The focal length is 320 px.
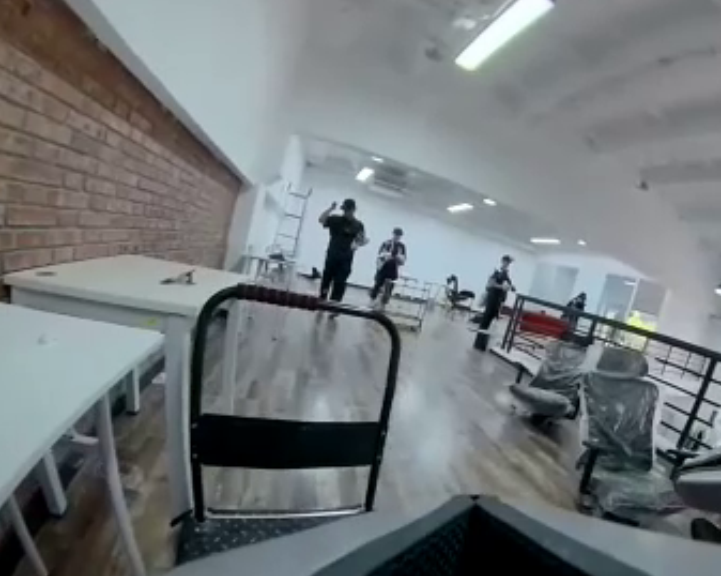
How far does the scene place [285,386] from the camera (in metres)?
2.220

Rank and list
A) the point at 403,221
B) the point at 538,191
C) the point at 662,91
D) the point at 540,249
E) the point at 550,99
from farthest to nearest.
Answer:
the point at 403,221 > the point at 540,249 > the point at 538,191 > the point at 550,99 > the point at 662,91

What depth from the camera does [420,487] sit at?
4.277ft

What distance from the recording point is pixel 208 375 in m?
2.200

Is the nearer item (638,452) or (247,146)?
(638,452)

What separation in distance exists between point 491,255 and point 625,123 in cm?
287.5

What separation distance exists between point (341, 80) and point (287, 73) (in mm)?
678

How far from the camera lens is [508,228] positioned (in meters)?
5.007

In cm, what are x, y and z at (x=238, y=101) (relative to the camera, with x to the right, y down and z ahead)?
(-84.3, -121.2, 210.0)

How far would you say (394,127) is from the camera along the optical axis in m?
3.672

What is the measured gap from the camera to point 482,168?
12.676 feet

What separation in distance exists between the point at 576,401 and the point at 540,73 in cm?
348.8

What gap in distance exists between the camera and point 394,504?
117.2 cm

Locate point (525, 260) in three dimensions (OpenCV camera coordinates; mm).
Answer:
(2628, -528, 4820)

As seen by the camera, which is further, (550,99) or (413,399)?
(550,99)

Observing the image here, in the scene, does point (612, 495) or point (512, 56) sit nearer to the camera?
point (612, 495)

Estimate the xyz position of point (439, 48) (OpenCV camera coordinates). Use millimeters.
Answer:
(563, -2197, 2624)

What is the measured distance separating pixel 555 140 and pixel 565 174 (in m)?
0.518

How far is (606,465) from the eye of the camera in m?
1.185

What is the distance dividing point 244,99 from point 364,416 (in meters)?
2.272

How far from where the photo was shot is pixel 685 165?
10.040ft

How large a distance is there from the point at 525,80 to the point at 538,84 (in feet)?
0.535

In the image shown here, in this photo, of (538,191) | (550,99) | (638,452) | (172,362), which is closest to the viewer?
(172,362)
